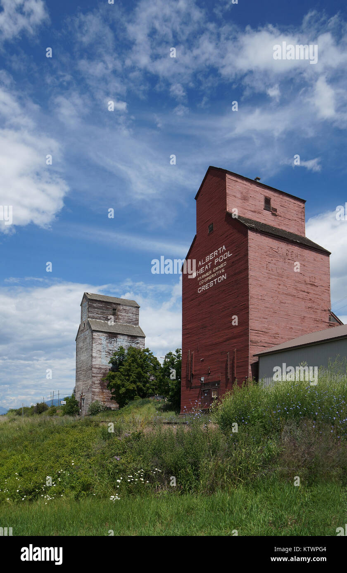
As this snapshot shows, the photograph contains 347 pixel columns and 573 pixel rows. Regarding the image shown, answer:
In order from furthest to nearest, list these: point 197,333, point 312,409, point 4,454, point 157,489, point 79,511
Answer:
1. point 197,333
2. point 4,454
3. point 312,409
4. point 157,489
5. point 79,511

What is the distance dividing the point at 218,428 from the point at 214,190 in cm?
2139

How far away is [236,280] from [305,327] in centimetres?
541

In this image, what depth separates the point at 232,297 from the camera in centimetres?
2589

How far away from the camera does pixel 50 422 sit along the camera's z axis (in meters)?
24.3

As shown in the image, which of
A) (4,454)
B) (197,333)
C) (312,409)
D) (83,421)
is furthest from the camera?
(197,333)

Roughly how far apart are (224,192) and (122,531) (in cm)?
2463

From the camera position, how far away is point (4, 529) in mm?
7430

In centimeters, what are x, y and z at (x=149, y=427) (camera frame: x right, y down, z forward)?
(-81, 477, 1426)

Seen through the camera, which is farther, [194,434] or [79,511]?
[194,434]

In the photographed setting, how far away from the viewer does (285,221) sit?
30.8 metres

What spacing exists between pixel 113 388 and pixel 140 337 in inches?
338

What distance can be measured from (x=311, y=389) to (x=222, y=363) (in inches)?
523

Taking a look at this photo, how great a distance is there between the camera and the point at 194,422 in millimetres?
11859

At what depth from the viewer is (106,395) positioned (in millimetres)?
47781

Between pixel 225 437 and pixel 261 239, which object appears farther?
pixel 261 239

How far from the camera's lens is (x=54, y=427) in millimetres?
21047

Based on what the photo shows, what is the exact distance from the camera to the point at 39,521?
772cm

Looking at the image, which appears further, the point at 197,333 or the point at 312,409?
the point at 197,333

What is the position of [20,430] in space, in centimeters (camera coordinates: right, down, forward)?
(-837, 787, 2314)

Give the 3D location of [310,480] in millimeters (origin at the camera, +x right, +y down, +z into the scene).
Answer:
(2893, 4110, 8969)

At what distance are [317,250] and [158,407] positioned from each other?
743 inches

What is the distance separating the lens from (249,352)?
23625 mm
